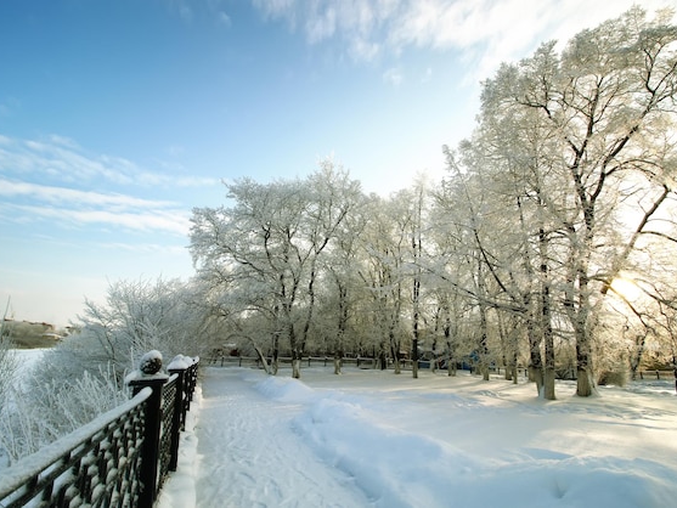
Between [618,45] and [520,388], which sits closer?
[618,45]

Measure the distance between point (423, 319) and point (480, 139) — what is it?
12698 millimetres

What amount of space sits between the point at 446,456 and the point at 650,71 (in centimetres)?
1354

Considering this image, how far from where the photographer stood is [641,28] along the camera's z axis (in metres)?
10.8

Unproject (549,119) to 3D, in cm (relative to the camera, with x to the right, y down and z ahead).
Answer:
(766, -486, 1220)

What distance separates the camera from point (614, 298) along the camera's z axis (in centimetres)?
1131

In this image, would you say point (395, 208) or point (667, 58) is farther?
point (395, 208)

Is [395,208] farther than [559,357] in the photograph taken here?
Yes

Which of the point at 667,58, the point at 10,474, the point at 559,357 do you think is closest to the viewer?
the point at 10,474

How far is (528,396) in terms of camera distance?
12.6 m

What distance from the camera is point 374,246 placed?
26917mm

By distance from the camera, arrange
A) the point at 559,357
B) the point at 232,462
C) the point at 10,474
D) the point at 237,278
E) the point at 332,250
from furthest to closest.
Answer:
the point at 332,250
the point at 237,278
the point at 559,357
the point at 232,462
the point at 10,474

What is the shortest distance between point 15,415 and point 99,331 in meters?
7.29

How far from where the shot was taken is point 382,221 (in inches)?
1000

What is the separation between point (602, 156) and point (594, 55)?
3.37 m

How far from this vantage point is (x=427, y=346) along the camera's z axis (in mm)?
24859

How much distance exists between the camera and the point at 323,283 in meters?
25.2

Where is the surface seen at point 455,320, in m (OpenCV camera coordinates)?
(5.92, 3.36, 17.17)

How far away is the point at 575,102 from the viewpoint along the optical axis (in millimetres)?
12323

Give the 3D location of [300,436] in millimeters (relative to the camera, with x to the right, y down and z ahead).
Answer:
(-834, 4059, 7584)

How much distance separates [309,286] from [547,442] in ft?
56.8

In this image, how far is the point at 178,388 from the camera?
18.3 feet

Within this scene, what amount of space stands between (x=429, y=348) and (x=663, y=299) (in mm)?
15054
